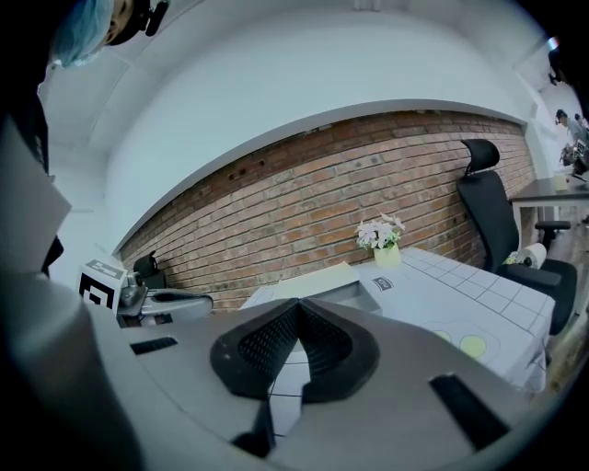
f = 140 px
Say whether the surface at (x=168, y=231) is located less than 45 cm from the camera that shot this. no
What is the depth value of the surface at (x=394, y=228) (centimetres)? 47.0 cm
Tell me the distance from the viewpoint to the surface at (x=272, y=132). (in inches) 21.0 in
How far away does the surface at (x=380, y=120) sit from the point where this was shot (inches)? 21.4 in
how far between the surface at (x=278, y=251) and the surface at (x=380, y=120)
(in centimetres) 88.4 cm
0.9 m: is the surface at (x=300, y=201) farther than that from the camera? no
